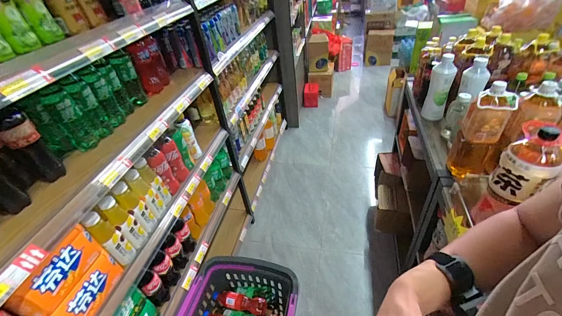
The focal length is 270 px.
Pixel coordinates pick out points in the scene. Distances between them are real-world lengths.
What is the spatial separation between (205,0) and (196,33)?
0.12 metres

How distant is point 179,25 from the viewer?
102.1cm

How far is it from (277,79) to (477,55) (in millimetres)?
1517

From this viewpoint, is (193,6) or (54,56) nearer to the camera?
(54,56)

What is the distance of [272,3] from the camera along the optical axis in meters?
1.62

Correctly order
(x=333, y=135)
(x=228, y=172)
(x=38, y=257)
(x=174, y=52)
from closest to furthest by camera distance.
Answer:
(x=38, y=257), (x=174, y=52), (x=228, y=172), (x=333, y=135)

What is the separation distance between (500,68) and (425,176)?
1.832 ft

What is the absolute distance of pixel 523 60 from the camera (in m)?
1.07

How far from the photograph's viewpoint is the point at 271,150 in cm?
240.6

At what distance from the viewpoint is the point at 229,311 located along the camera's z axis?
1132 mm

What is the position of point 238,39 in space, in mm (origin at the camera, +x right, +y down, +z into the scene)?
(-223, -620, 1394)

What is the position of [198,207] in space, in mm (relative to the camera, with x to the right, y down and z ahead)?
(-372, 222, 1198)

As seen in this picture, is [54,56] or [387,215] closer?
[54,56]

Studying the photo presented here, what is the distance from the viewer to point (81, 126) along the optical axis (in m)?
0.72

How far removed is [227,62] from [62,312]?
110.3 cm

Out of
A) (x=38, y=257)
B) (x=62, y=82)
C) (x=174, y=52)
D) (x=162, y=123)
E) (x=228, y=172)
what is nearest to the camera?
(x=38, y=257)

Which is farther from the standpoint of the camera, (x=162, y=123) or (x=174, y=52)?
(x=174, y=52)

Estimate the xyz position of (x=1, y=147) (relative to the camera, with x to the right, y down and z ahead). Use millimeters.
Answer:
(-612, -23, 582)

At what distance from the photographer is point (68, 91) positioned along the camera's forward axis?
0.68m

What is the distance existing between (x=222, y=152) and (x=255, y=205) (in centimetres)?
67.5

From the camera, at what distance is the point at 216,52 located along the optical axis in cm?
116.8

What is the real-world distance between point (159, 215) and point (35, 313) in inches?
15.28

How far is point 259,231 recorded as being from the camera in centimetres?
185.8
